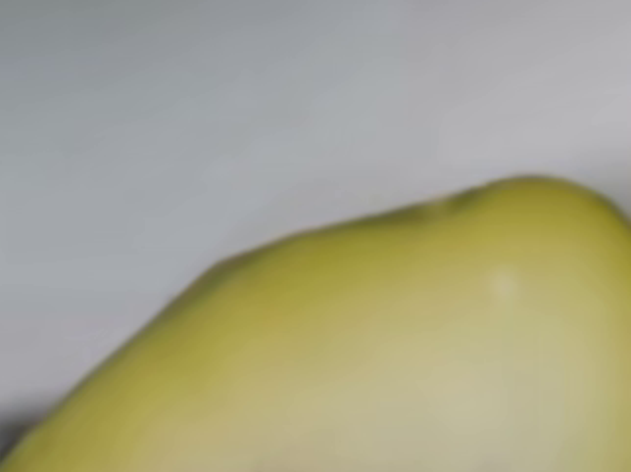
Prompt: How far into the scene is the spot at (75, 106), counting from the camera? A rough figure will do.
Response: 5 inches

Prompt: how far away is the spot at (592, 177) from the camera in this shot
A rough figure will do.
Response: 6 inches

Prompt: Given 3 inches, is the spot at (457, 22) nearer the camera than that? Yes or no?
Response: no

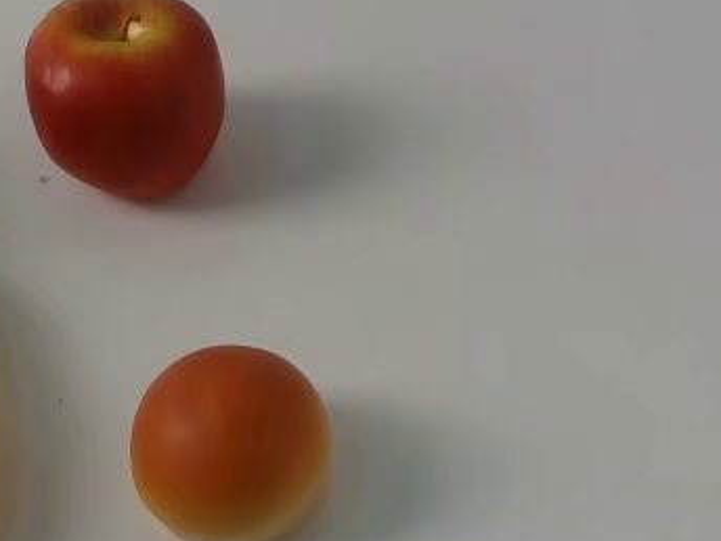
Prompt: How far into the scene is the spot at (623, 368), counting from the camera? A rough figure will do.
Response: 19 inches

Prompt: how far away is the spot at (26, 219) from the camera in this shot
A rough figure will do.
Response: 21 inches

Prompt: Given 9.1 inches, is the spot at (698, 279) nearer the camera than that? Yes or no?
Response: no

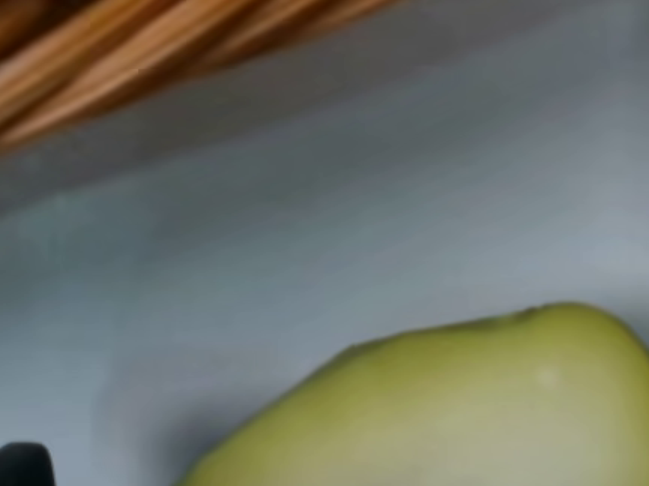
Prompt: How far into the scene is the spot at (371, 164), counting from the camera? A rough figure will do.
Response: 6 inches

Prompt: how far away is the spot at (573, 99) from the camera in this shot
A rough figure will do.
Response: 6 inches

Prompt: Given 10 inches, is the spot at (305, 138) nearer the camera than that? Yes or no?
Response: yes

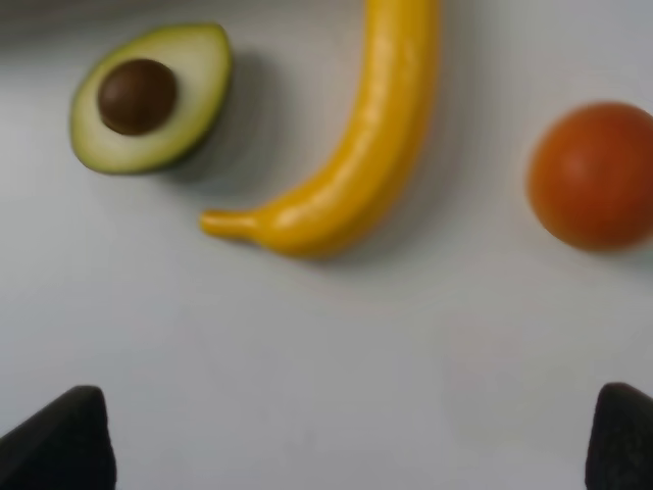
Prompt: How far into the scene is the spot at (352, 427), counting from the camera? A rough figure will do.
Response: 13 inches

Prompt: how far away is the spot at (598, 194) from the camera in this shot
A rough figure will do.
Response: 11 inches

Prompt: Given 20 inches, is the spot at (409, 285) nearer the camera than that? Yes or no?
Response: yes

